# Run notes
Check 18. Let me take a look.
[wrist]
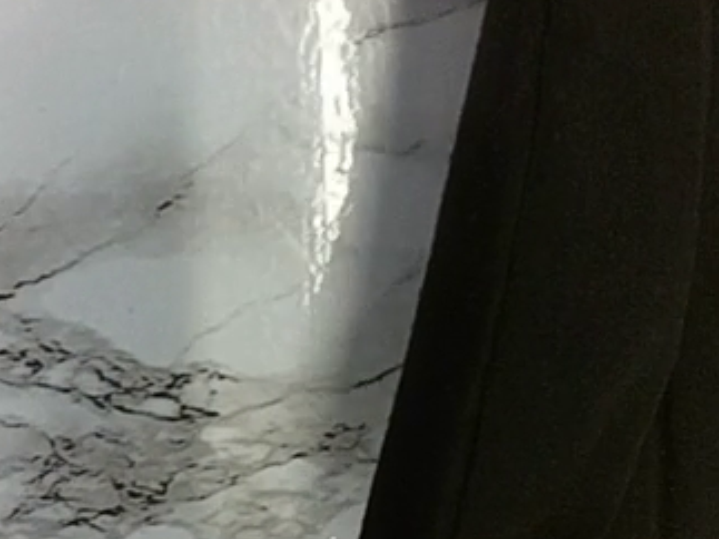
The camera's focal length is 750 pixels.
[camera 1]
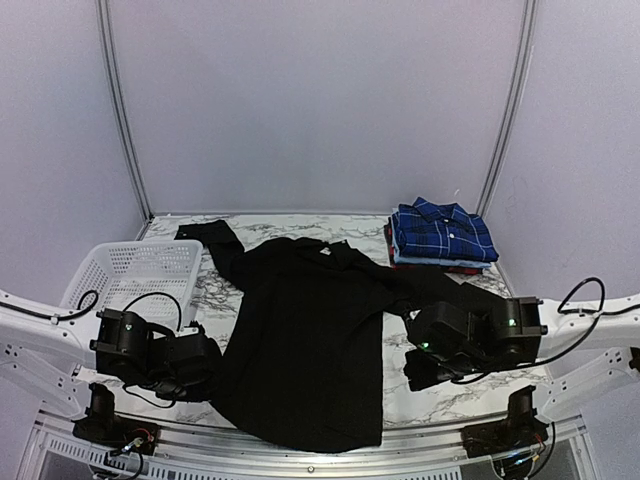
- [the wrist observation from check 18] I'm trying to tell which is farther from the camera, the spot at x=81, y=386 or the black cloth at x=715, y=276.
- The black cloth at x=715, y=276
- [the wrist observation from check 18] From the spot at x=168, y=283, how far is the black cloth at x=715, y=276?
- Roughly 120 mm
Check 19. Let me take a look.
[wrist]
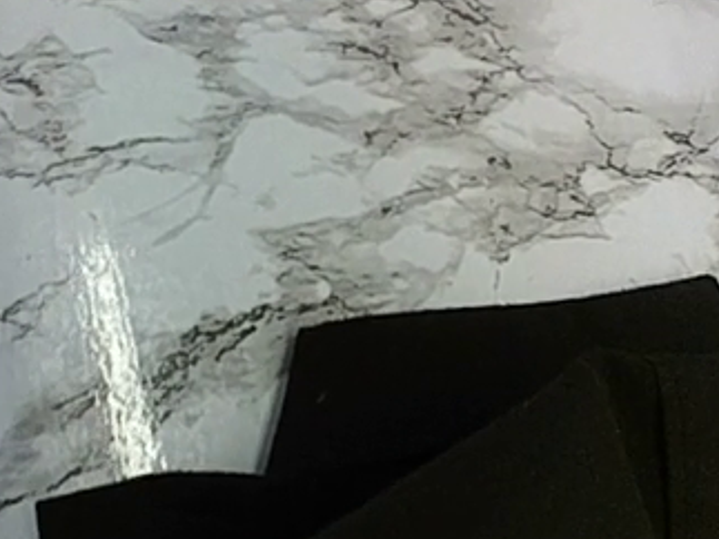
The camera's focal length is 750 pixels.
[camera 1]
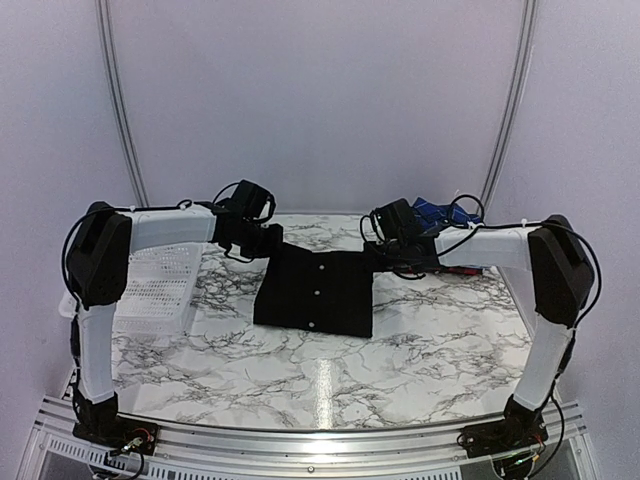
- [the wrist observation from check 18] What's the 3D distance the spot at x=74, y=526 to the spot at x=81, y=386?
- Roughly 30 mm
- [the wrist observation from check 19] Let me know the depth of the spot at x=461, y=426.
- Roughly 195 mm
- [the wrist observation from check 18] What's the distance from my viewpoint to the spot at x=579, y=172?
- Roughly 151 mm
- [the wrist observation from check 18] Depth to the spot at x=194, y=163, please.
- Roughly 140 mm
